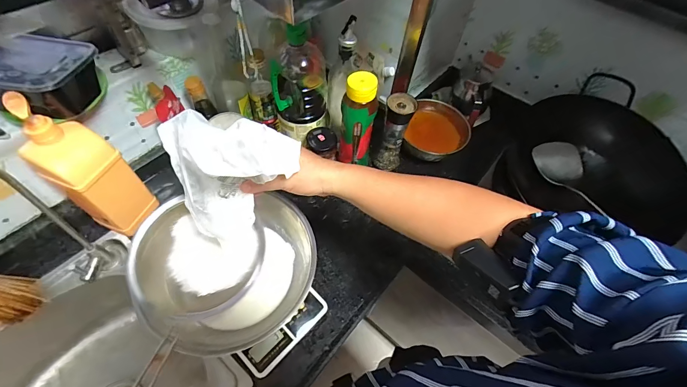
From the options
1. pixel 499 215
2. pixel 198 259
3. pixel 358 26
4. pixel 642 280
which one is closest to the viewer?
pixel 642 280

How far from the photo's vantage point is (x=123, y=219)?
0.58m

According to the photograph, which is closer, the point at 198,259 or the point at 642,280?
the point at 642,280

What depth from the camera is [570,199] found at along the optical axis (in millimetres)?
622

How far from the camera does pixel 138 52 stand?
1.918ft

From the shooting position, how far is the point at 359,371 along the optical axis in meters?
1.23

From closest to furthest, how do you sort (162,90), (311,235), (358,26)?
(311,235), (162,90), (358,26)

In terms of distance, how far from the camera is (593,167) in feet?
2.05

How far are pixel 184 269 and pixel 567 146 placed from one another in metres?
0.79

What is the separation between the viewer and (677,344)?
0.517 ft

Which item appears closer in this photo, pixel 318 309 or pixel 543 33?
pixel 318 309

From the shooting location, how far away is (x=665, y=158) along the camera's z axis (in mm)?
576

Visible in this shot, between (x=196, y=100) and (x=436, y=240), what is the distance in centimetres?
54.4

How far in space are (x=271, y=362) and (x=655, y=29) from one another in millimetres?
910

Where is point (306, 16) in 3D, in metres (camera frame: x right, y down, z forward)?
(-0.037, -0.177, 0.320)

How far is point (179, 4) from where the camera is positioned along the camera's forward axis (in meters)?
0.54

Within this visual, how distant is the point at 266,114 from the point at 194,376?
1.880ft

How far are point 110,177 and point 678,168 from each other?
0.98m

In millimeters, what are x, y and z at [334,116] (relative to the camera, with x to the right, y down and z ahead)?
(-20, -164, 676)

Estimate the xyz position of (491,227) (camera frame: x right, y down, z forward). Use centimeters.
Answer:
(15.4, 3.5, 33.0)

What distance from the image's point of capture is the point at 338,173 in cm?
37.5

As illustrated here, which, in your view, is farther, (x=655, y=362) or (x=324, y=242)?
(x=324, y=242)

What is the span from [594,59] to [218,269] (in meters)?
0.85
